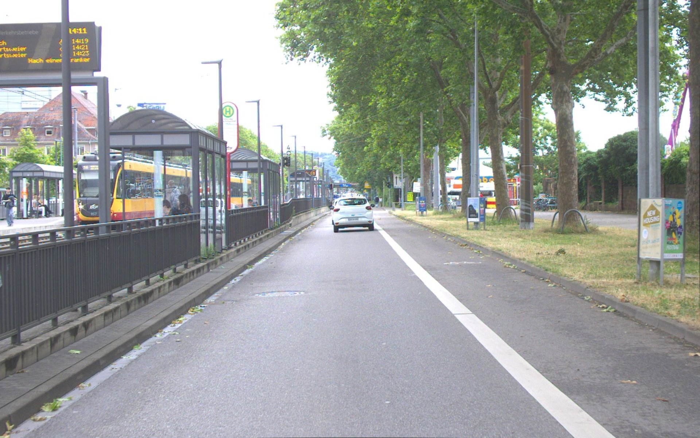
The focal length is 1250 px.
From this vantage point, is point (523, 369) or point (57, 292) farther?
point (57, 292)

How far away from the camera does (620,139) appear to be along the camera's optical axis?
7118 centimetres

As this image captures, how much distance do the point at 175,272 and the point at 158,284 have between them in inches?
77.7

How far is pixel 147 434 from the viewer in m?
8.13

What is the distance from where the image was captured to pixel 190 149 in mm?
28365

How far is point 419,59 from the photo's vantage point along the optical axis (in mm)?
56625

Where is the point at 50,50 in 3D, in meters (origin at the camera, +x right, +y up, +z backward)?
(-3.71, 2.03, -15.59)

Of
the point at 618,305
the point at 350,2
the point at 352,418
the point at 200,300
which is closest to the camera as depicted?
the point at 352,418

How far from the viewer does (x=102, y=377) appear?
1090 cm

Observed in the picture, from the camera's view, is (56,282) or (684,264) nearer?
(56,282)

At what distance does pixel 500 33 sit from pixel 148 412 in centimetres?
4043

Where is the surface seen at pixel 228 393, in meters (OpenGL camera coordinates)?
(-0.93, -1.39, -9.80)

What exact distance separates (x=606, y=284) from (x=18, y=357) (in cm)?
966

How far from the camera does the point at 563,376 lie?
33.8 feet

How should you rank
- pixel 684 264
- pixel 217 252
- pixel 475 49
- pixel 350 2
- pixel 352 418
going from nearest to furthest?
pixel 352 418 → pixel 684 264 → pixel 217 252 → pixel 350 2 → pixel 475 49

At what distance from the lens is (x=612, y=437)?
7744mm

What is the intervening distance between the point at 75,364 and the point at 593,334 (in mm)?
5361

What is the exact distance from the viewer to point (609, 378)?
1006cm

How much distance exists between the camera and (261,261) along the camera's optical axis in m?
28.7

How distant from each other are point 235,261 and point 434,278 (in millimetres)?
6633

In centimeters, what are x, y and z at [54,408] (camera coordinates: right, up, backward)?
(-213, -140, -906)

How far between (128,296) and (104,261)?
4.95ft
